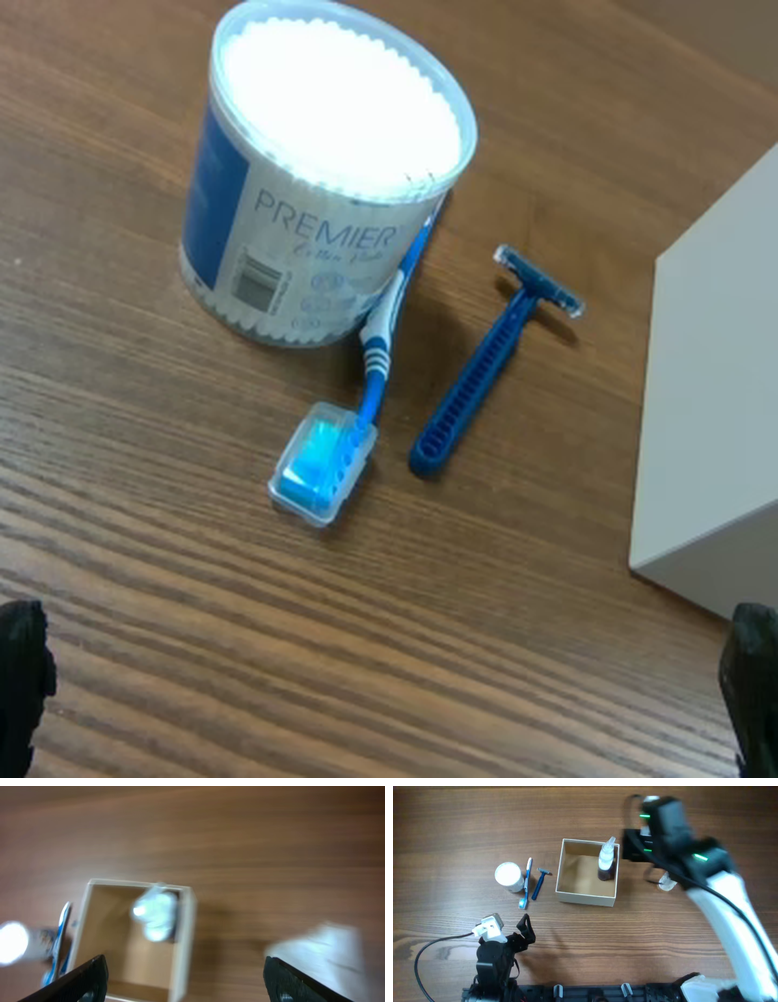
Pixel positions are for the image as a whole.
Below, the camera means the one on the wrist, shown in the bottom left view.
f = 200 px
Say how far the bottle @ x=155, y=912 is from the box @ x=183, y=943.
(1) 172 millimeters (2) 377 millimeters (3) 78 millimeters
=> (3) 78 millimeters
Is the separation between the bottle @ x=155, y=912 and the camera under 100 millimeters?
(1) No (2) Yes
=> (1) No
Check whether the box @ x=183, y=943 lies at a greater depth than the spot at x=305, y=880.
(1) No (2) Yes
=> (1) No
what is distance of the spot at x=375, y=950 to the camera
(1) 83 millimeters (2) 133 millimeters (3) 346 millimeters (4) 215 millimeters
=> (3) 346 millimeters
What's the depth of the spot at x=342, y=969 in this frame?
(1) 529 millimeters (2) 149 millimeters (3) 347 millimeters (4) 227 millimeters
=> (3) 347 millimeters
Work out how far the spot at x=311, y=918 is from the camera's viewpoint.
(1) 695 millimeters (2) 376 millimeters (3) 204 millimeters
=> (2) 376 millimeters
